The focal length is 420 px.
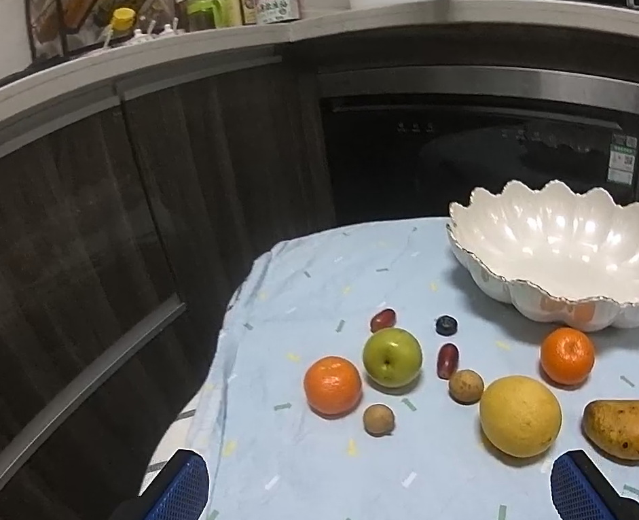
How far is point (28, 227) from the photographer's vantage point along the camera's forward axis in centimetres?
42.1

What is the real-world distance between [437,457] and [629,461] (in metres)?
0.144

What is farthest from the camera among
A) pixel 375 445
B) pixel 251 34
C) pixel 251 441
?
pixel 251 34

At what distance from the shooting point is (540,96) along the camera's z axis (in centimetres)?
56.1

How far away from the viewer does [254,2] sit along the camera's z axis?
782mm

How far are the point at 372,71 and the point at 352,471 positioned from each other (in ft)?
2.191

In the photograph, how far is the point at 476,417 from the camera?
0.281 m

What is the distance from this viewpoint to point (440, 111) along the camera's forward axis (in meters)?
0.674

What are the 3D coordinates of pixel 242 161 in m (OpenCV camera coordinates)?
(-0.138, -0.177, 0.722)

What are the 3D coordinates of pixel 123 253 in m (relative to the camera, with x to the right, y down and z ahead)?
(-0.280, -0.019, 0.550)

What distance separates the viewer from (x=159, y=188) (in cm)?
58.7

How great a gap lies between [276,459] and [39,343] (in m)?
0.375

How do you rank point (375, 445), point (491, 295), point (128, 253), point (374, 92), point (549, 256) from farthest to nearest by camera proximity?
point (374, 92), point (128, 253), point (549, 256), point (491, 295), point (375, 445)

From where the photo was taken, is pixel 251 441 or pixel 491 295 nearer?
pixel 251 441

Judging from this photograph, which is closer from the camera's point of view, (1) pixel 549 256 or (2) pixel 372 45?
(1) pixel 549 256

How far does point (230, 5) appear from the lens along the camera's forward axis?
34.18 inches

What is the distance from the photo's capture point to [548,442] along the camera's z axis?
21.9 centimetres

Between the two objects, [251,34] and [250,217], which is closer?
[251,34]

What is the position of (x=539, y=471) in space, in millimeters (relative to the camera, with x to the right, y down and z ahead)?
(146, 138, 224)

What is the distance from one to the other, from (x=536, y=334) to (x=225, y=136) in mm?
563

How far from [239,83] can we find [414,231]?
0.401 m

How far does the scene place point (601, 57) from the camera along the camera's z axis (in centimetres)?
47.2

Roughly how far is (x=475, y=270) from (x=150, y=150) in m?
0.468
